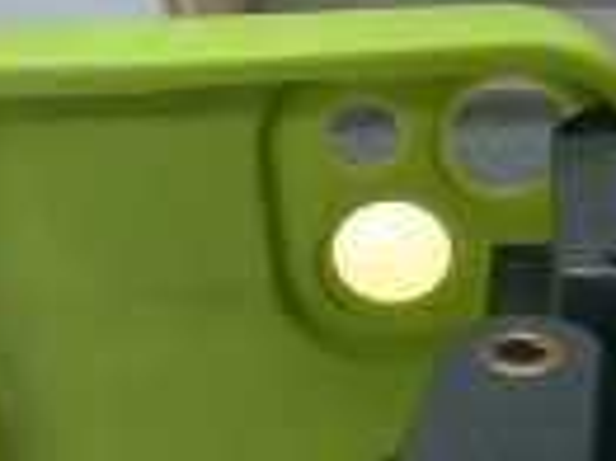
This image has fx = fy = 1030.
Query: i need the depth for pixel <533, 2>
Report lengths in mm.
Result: 1602 mm.
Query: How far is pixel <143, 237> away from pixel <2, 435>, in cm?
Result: 2.6 cm.
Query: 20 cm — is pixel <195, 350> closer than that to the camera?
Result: Yes.
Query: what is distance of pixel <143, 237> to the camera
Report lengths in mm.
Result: 104 mm.
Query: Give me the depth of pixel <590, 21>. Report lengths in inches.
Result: 60.4 in.
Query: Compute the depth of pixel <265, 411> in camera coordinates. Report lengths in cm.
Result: 12.2 cm.
